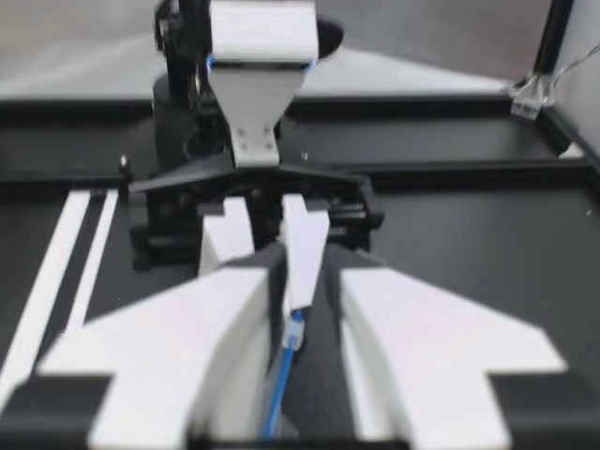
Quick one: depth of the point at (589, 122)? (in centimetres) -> 72.8 centimetres
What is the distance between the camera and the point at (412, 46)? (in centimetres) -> 84.4 centimetres
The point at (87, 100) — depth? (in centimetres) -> 72.9 centimetres
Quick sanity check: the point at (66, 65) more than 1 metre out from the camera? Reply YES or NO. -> NO
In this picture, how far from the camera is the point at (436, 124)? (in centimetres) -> 73.0 centimetres
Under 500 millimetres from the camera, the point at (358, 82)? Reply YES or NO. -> NO
